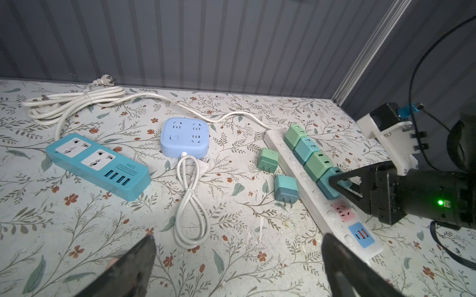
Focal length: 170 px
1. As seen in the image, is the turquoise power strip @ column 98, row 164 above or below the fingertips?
Above.
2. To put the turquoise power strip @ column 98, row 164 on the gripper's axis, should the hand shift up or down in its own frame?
Down.
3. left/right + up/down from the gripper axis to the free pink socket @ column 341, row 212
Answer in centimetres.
Right: 19.5 cm, down: 15.1 cm.
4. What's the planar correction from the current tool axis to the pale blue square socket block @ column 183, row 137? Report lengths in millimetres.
Left: 110 mm, down: 50 mm.
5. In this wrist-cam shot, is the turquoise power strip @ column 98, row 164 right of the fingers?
No.
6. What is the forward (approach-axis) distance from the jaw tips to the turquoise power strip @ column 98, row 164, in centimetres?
Roughly 16.9 cm.
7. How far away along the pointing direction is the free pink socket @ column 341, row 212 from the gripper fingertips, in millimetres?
Roughly 164 mm.
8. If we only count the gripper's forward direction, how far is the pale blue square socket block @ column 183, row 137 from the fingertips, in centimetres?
Roughly 26.1 cm.
